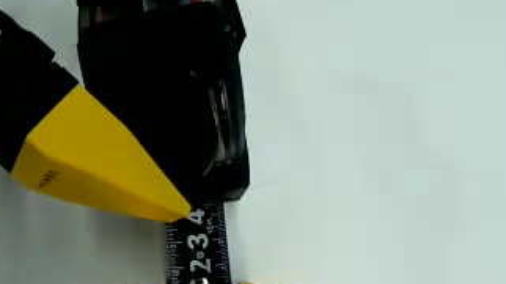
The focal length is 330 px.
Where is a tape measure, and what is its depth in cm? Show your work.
Position in the image: (197, 237)
Opposite edges: (169, 265), (229, 261)
Apparent size = sqrt((229 - 169)^2 + (265 - 261)^2) = 60 px
Real size ≈ 2.2 cm
Distance from the camera = focal length * real size / apparent size = 330 * 2.2 / 60 = 12.1 cm
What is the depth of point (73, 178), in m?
0.072
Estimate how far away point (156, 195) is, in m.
0.083
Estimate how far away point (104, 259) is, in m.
0.131
